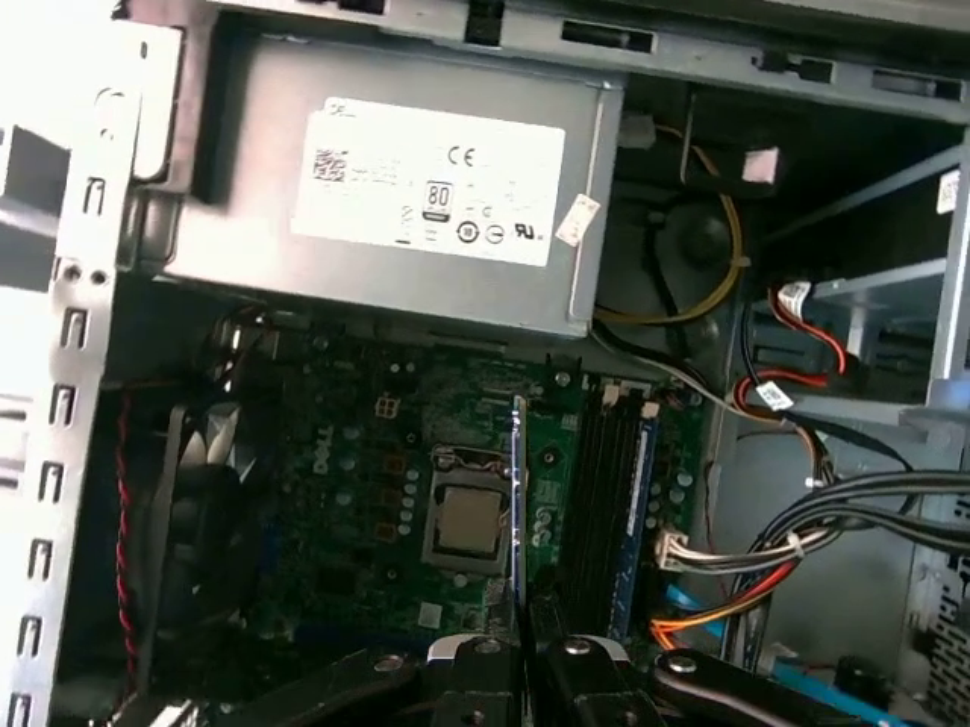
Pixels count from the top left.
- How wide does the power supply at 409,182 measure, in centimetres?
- 8.0cm, roughly.
